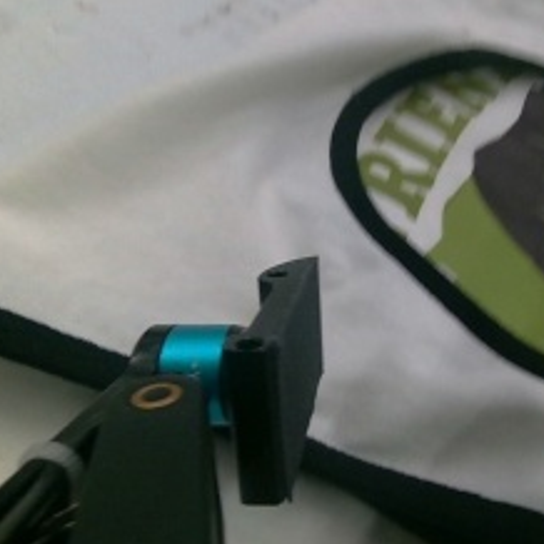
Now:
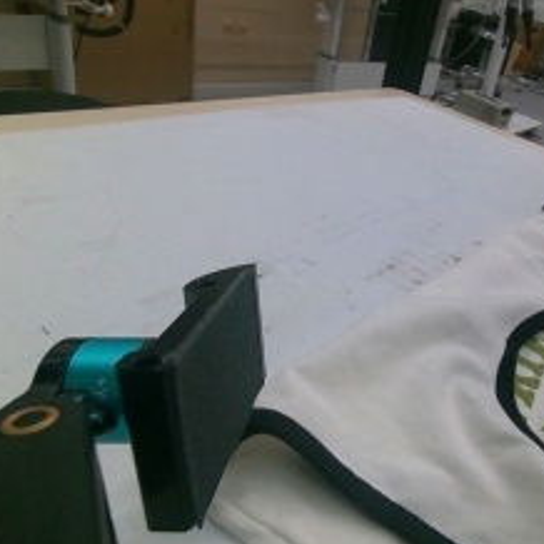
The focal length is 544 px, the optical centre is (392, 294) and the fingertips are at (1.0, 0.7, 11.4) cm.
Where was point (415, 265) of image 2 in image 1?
[266, 5]
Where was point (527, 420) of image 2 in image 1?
[407, 238]
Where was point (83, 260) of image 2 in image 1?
out of view
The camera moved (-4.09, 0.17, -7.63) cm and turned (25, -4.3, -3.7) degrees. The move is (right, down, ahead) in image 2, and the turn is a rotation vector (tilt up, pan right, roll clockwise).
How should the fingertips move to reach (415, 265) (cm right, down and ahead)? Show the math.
Same point in image 1: (266, 5)
Lens distortion: small
With the camera's turn undone = (266, 5) rotated by (-25, 4.3, 3.7) degrees = (330, 262)
Parallax in x = 330 - 415 = -85 px
Pixels from centre = 330 - 392 = -62 px
Depth = (focal length * move right - pixels from centre * move ahead) / parallax = (544 * (-4.09) - (-62) * (-7.63)) / (-85) = (-2224.96 - 473.06) / (-85) = -2698.02 / (-85) = 31.7 cm
Right of the camera = (x - centre x) * depth / focal length = (415 - 392) * 31.7 / 544 = 1.3 cm
Down from the camera = (y - centre y) * depth / focal length = (265 - 294) * 31.7 / 544 = -1.7 cm
Offset = (right, down, depth) - fingertips = (1.3, -1.7, 31.7) - (1.0, 0.7, 11.4) = (0.3, -2.4, 20.3) cm
If I closed now, would that point be between the fingertips? no
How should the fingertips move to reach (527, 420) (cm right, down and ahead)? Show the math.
Same point in image 1: (407, 238)
Lens distortion: small
With the camera's turn undone = (407, 238) rotated by (-25, 4.3, 3.7) degrees = (446, 486)
Parallax in x = 446 - 527 = -81 px
Pixels from centre = 446 - 392 = 54 px
Depth = (focal length * move right - pixels from centre * move ahead) / parallax = (544 * (-4.09) - 54 * (-7.63)) / (-81) = (-2224.96 - (-412.02)) / (-81) = -1812.94 / (-81) = 22.4 cm
Right of the camera = (x - centre x) * depth / focal length = (527 - 392) * 22.4 / 544 = 5.6 cm
Down from the camera = (y - centre y) * depth / focal length = (420 - 294) * 22.4 / 544 = 5.2 cm
Offset = (right, down, depth) - fingertips = (5.6, 5.2, 22.4) - (1.0, 0.7, 11.4) = (4.6, 4.5, 11.0) cm
If I closed now, would that point be between the fingertips? no
